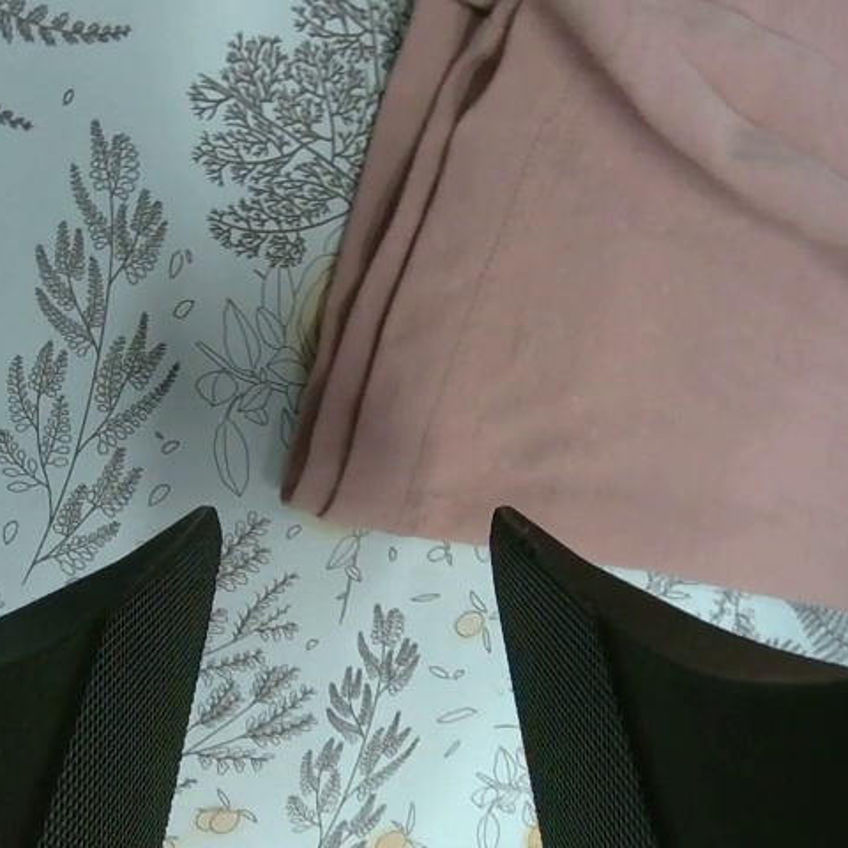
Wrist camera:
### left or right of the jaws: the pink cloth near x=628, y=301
right

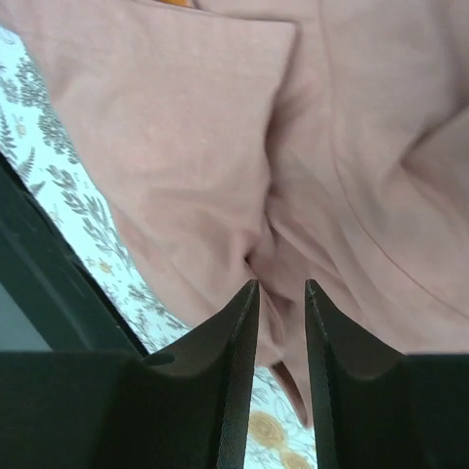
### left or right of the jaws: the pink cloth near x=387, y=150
right

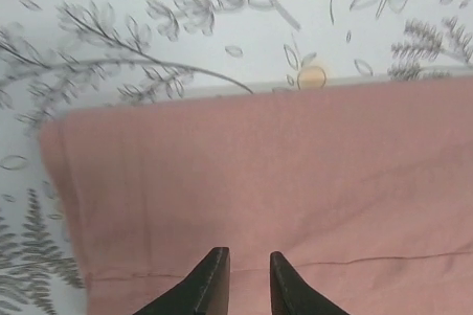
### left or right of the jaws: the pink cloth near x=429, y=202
right

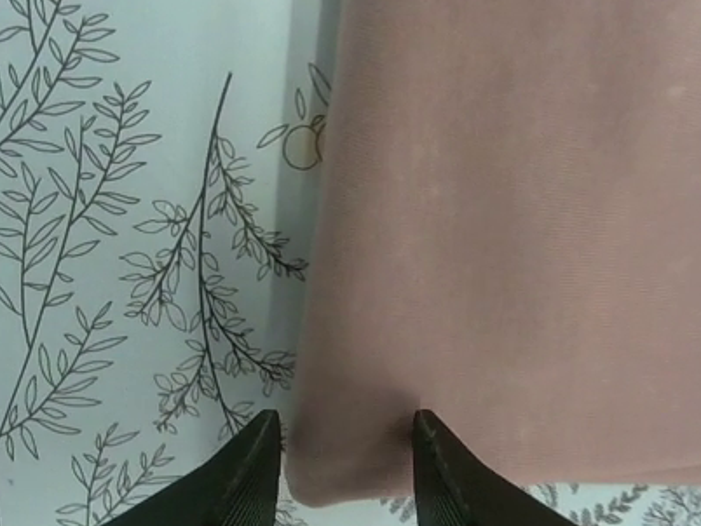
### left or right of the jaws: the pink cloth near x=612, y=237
right

